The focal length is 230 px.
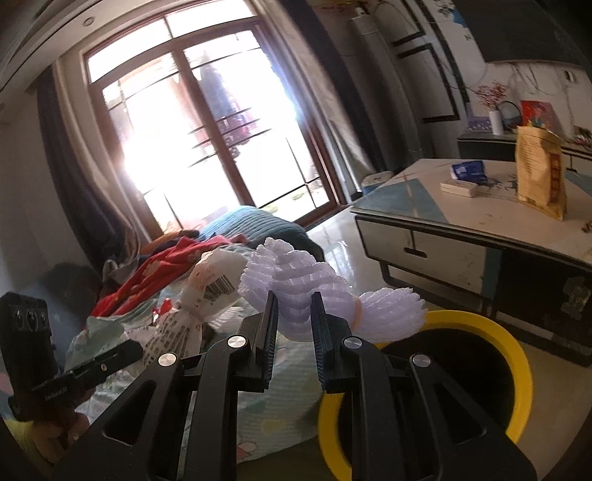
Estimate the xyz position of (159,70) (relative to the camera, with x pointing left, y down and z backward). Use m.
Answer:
(1.191, -1.526, -1.290)

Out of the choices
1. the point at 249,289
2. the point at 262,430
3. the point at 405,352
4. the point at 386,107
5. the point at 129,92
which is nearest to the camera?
the point at 249,289

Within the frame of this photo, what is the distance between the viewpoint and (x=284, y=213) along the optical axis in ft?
7.058

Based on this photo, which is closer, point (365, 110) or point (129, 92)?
point (129, 92)

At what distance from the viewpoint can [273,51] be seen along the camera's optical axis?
5.201ft

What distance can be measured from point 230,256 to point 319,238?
5.794 feet

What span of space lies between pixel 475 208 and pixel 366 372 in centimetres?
77.2

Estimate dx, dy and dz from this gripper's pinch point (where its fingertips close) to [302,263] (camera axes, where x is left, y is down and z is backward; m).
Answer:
(-0.004, -0.024, -0.008)

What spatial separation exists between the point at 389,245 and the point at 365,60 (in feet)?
6.391

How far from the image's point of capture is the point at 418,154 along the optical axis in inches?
73.87

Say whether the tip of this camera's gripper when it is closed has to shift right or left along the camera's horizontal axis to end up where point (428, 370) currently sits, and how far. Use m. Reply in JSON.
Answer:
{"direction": "right", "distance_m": 0.044}

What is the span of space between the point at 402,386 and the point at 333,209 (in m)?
2.273

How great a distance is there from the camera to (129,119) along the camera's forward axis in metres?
1.315

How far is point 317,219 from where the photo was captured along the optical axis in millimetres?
2236

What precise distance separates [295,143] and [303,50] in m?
0.918

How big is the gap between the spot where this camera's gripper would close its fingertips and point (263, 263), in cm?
3.5

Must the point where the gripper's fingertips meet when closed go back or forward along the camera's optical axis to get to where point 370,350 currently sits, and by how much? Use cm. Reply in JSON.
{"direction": "back", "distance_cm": 5.7}

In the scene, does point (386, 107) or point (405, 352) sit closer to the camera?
point (405, 352)

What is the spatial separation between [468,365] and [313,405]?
24.2cm

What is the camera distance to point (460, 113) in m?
1.447

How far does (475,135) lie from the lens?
1228 millimetres

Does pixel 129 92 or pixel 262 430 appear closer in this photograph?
pixel 262 430

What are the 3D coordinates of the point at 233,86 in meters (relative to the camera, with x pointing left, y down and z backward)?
(0.548, -1.397, -1.628)

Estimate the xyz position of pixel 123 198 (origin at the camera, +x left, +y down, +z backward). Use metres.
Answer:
(1.296, -0.335, -1.343)

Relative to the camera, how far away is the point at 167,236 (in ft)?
4.766

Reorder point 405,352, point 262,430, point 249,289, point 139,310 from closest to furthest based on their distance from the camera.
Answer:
1. point 249,289
2. point 262,430
3. point 405,352
4. point 139,310

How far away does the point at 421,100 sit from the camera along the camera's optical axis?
1705mm
